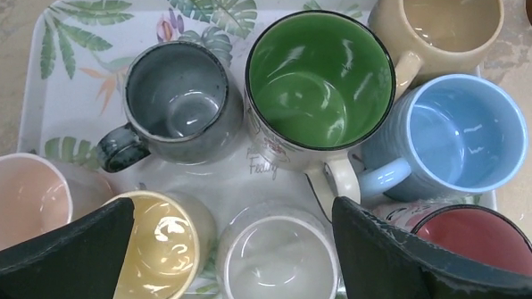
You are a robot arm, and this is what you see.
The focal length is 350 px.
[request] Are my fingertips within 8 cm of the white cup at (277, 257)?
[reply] Nope.
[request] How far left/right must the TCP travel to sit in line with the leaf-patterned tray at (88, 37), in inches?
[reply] Approximately 6.3 in left.
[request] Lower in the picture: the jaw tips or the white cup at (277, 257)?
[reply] In the picture, the white cup at (277, 257) appears lower than the jaw tips.
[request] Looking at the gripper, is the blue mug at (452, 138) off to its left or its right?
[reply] Confirmed: right.
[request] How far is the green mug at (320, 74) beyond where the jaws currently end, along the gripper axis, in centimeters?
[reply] 18.0 cm more.
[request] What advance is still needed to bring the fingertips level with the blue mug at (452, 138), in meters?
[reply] The blue mug at (452, 138): 0.144 m.
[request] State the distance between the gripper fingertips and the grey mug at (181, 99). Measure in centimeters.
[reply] approx 21.0 cm
